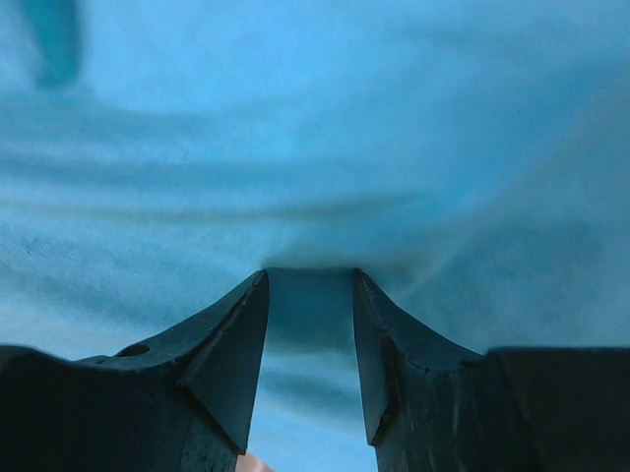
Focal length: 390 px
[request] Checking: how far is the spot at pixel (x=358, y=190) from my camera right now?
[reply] 137 millimeters
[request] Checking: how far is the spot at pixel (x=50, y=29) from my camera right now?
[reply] 134 millimeters
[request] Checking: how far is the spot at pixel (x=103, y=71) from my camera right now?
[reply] 139 millimeters
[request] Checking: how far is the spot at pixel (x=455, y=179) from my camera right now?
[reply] 131 millimeters
